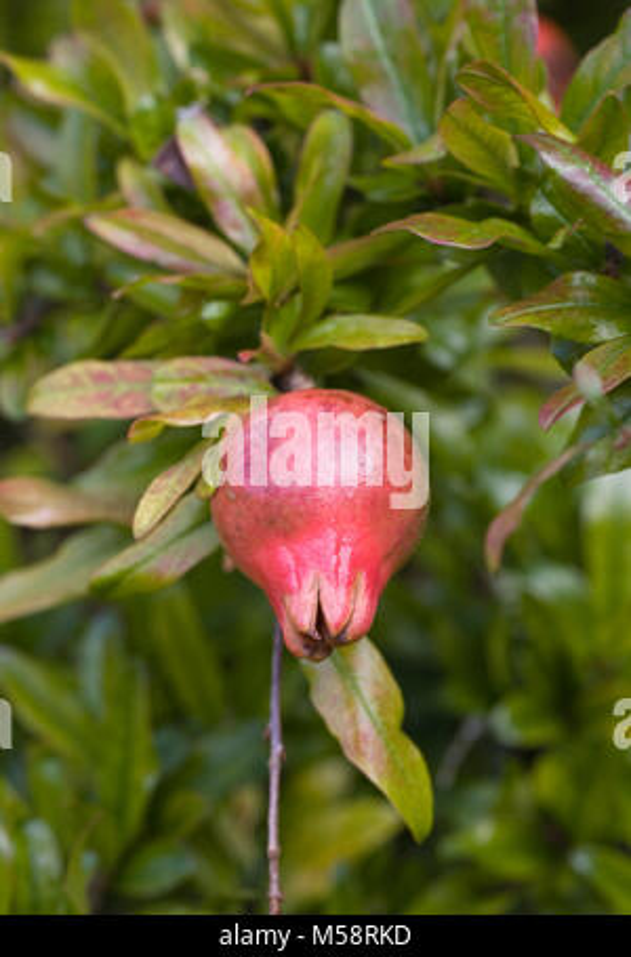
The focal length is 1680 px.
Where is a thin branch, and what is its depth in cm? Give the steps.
Location: (274, 777)
Edges: (274, 913), (276, 625)
Size in pixels = √((276 − 274)² + (913 − 625)²) = 288 px
Physical size ≈ 9.0 cm
Distance = focal length × physical size / size in pixels = 1680 × 9.0 / 288 = 52.5 cm
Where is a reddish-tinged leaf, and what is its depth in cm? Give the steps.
Location: (373, 728)
Edges: (335, 653), (428, 831)
Size in pixels = √((428 − 335)² + (831 − 653)²) = 201 px
Physical size ≈ 6.4 cm
Distance = focal length × physical size / size in pixels = 1680 × 6.4 / 201 = 53.5 cm
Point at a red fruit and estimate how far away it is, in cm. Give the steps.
Location: (320, 514)
Edges: (318, 659), (322, 390)
Size in pixels = √((322 − 318)² + (659 − 390)²) = 269 px
Physical size ≈ 8.0 cm
Distance = focal length × physical size / size in pixels = 1680 × 8.0 / 269 = 50.0 cm
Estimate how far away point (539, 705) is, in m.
0.72
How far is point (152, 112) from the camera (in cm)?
64.8
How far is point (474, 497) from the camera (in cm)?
78.9
